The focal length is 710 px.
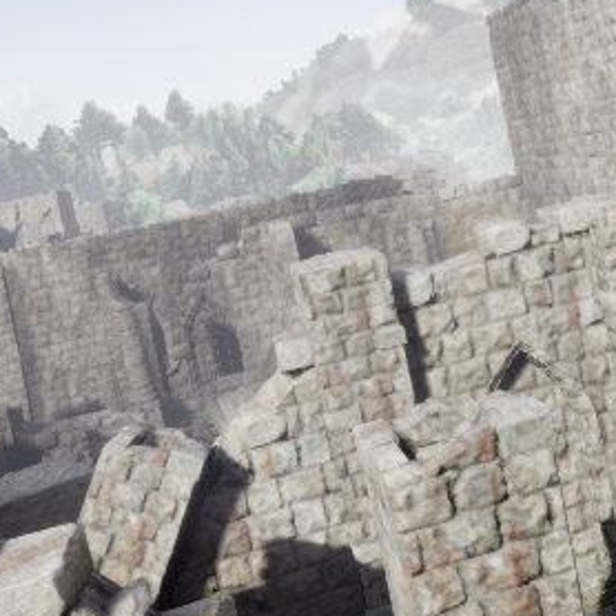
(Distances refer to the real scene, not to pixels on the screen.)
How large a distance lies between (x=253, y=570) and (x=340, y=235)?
599 inches

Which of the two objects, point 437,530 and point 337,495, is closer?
point 437,530

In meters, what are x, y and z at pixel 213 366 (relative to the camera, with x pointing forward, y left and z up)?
(28.75, 3.49, -2.13)

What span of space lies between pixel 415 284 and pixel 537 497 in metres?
5.39

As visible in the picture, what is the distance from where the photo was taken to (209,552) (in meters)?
10.8

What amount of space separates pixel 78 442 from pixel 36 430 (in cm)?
142

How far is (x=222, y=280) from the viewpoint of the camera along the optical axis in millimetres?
24410

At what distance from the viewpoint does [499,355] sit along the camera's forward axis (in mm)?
10832

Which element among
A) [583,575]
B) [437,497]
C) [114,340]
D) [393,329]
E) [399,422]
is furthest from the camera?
[114,340]

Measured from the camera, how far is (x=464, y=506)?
5321 millimetres

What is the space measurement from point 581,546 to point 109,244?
2072 centimetres

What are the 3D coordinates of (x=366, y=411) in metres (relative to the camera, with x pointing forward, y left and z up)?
(10.37, -0.89, -1.43)

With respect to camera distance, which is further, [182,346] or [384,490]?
[182,346]

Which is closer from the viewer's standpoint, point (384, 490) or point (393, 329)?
point (384, 490)

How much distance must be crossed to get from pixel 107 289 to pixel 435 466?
65.6 feet

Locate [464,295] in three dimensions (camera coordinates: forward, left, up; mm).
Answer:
(10620, -2407, 207)

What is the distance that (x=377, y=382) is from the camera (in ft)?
33.9

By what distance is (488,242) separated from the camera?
1063 cm

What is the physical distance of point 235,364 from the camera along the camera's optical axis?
94.8 feet

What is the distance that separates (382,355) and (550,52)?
1579cm

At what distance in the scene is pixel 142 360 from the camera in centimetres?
2402

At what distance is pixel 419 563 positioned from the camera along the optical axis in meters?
5.34

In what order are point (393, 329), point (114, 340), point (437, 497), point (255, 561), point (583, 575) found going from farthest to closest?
point (114, 340), point (583, 575), point (255, 561), point (393, 329), point (437, 497)
